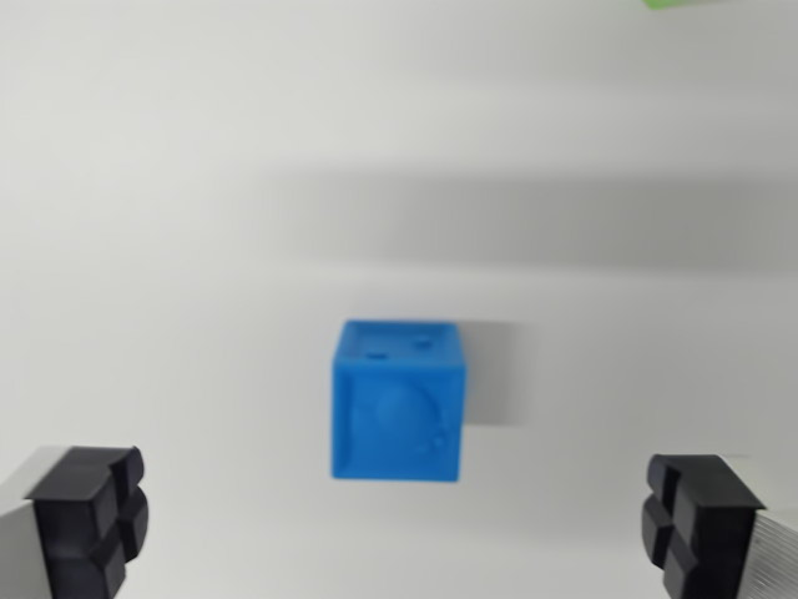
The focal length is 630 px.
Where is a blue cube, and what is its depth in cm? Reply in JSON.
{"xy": [397, 371], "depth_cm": 24.8}
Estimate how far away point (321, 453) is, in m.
0.316
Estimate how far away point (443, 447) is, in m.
0.257
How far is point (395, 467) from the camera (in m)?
0.259
